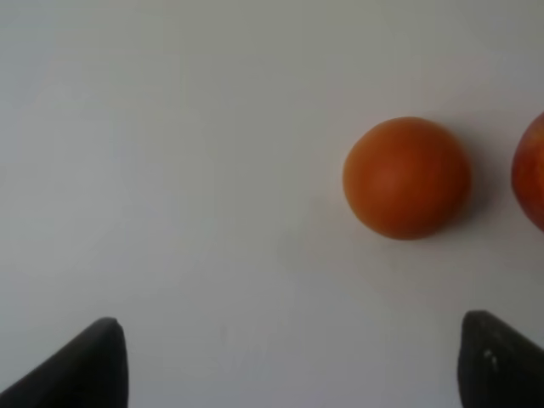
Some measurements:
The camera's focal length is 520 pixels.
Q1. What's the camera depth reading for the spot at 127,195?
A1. 314 mm

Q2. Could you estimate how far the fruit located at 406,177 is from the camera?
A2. 260 mm

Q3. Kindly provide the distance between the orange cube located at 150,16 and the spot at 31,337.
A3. not in frame

